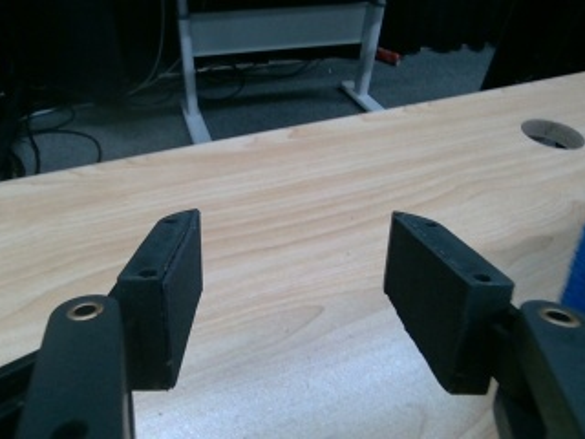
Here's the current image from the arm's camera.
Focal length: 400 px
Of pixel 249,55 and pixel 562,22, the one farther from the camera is pixel 249,55.
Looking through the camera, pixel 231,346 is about 194 mm away.
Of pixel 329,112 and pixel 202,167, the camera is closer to pixel 202,167.
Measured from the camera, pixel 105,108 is 1578 mm away.
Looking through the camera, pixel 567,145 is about 366 mm away.
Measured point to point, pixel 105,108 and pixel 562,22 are 1586 mm apart.
